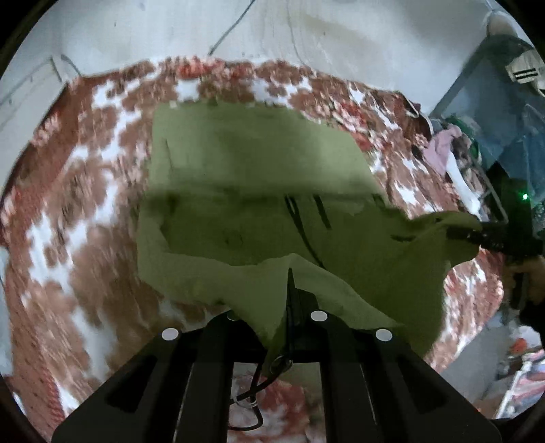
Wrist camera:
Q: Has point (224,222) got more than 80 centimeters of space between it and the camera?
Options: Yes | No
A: No
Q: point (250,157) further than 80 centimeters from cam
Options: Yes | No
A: No
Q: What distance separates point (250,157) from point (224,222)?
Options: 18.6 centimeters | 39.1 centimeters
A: 18.6 centimeters
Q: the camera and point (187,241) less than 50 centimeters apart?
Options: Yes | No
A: Yes
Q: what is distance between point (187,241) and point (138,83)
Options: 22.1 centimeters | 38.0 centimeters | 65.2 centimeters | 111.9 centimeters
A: 65.2 centimeters
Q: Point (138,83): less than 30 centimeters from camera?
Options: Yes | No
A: No
